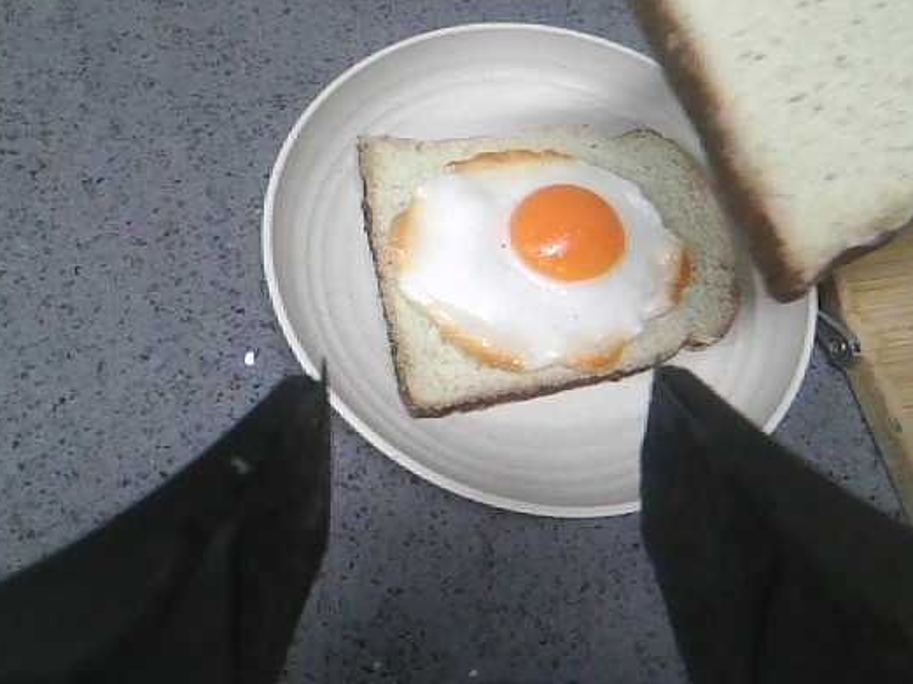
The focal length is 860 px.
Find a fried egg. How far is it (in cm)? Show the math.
Pixel: (539, 259)
Endpoints: (446, 167), (624, 345)
Size in the image = sqrt((624 - 446)**2 + (345 - 167)**2) = 252 px
Real size ~ 8.9 cm
Distance from the camera = focal length * real size / size in the image = 860 * 8.9 / 252 = 30.4 cm
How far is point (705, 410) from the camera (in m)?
0.101
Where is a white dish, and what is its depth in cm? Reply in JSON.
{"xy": [558, 455], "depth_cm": 28.5}
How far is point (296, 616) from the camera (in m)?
0.102
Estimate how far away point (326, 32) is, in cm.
37.0
